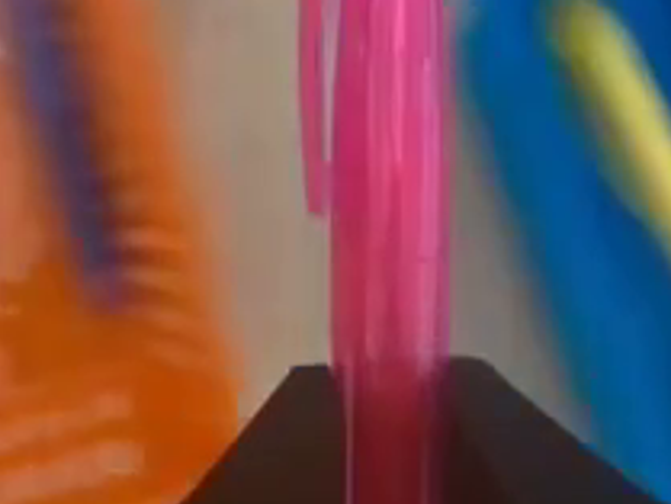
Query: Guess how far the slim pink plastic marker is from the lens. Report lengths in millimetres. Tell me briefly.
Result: Maybe 103mm.
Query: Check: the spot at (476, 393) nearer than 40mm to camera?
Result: No.
